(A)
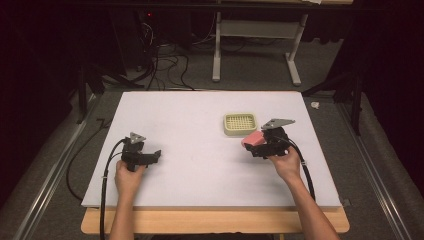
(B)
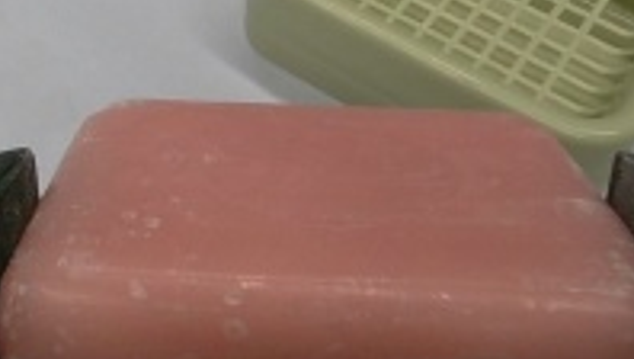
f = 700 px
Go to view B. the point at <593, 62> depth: 21.1 centimeters
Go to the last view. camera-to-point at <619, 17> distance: 22.2 centimeters
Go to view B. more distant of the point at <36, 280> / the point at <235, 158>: the point at <235, 158>
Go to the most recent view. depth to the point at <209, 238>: 7.7 centimeters
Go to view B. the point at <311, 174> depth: 9.1 centimeters
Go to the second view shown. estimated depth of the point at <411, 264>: 7.6 centimeters
